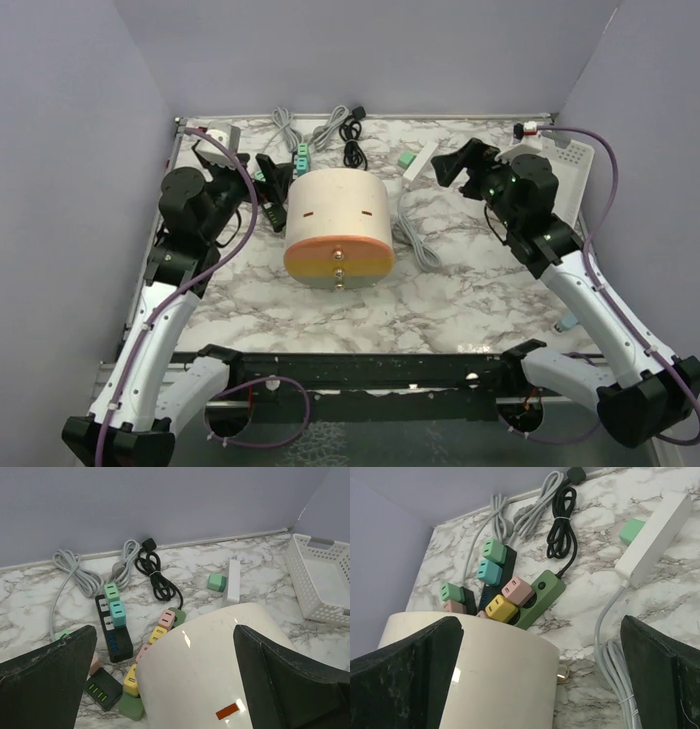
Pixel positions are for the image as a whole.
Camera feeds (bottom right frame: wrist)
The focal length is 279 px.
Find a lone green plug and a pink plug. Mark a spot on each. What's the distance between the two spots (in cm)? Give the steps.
Lone green plug: at (631, 531), depth ≈ 46.6 cm
Pink plug: at (517, 590), depth ≈ 48.2 cm
Difference in the image plane ≈ 21.7 cm
Depth difference = 48.2 - 46.6 = 1.6 cm
Total distance = √(difference in the image plane² + depth difference²) = √(21.7² + 1.6²) = 21.8 cm
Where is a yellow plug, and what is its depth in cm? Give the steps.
Pixel: (501, 608)
Edges: (490, 602), (511, 617)
Apparent size = √((511 - 490)² + (617 - 602)²) = 26 px
Physical size ≈ 4.8 cm
Depth = focal length × physical size / apparent size = 279 × 4.8 / 26 = 51.5 cm
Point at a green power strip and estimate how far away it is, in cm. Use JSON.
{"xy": [543, 593], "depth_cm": 50.5}
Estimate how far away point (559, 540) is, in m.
0.549
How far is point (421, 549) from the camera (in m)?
0.909
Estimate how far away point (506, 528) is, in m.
0.667
